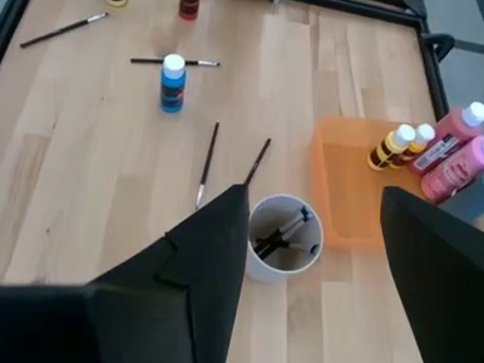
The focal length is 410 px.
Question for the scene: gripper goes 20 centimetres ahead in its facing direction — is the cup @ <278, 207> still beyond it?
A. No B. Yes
B.

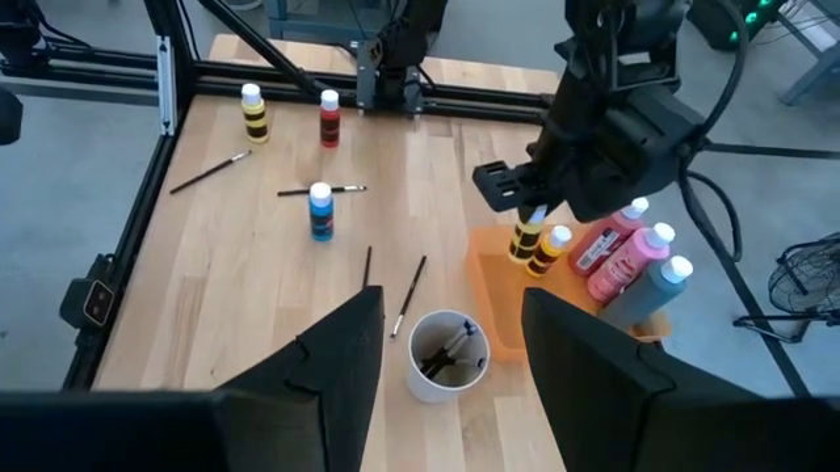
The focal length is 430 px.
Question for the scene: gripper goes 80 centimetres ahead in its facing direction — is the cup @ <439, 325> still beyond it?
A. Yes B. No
B.

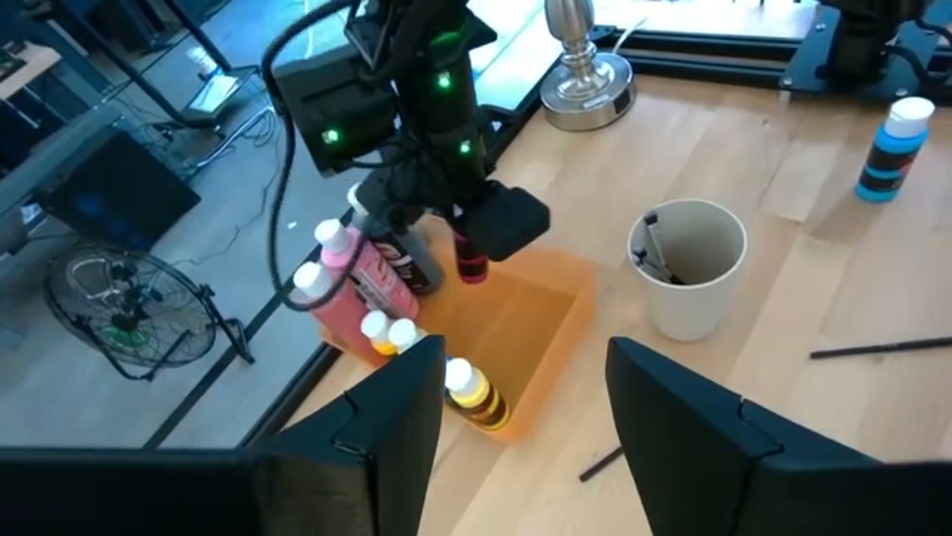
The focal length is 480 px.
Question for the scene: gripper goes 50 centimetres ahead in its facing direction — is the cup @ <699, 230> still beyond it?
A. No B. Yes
A.

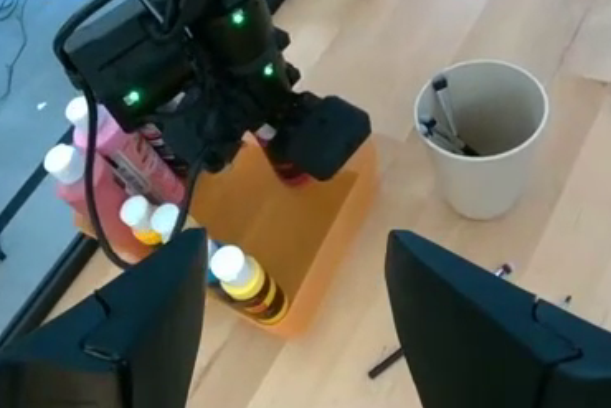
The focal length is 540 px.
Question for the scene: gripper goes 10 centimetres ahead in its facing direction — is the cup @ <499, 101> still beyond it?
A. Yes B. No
A.

